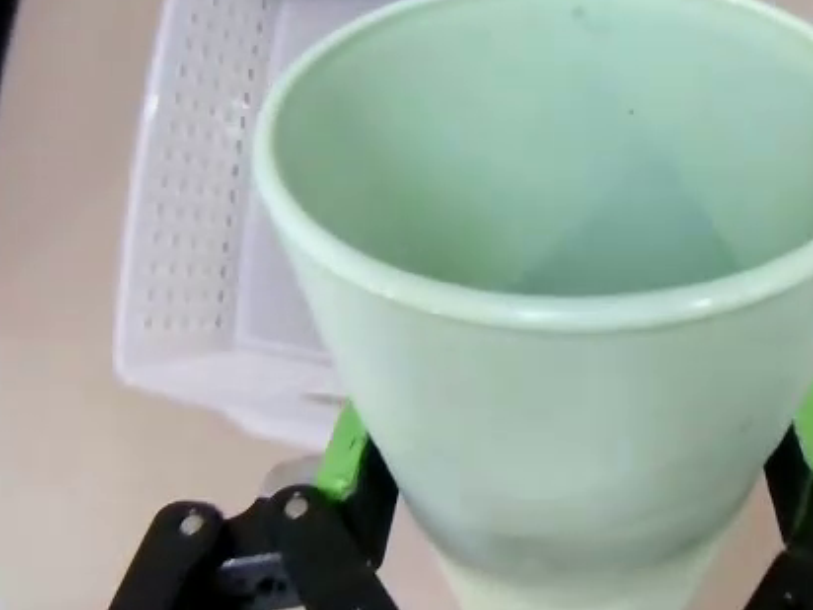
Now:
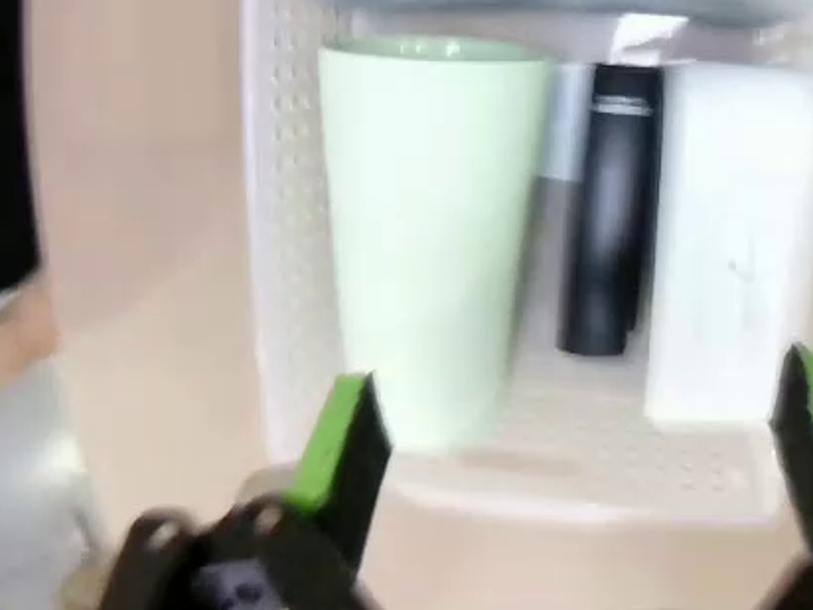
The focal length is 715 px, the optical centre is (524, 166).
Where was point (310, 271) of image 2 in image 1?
[208, 215]
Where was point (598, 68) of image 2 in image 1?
moved
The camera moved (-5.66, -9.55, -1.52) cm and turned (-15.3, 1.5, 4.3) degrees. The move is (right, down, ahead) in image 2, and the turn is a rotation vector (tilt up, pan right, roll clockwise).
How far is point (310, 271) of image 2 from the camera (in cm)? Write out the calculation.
Same point in image 1: (208, 215)
Lens distortion: too large to triangulate
Estimated depth: about 31.3 cm
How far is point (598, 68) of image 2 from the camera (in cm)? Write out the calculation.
Same point in image 1: it moved, so can't triangulate
Estimated depth: about 27.4 cm
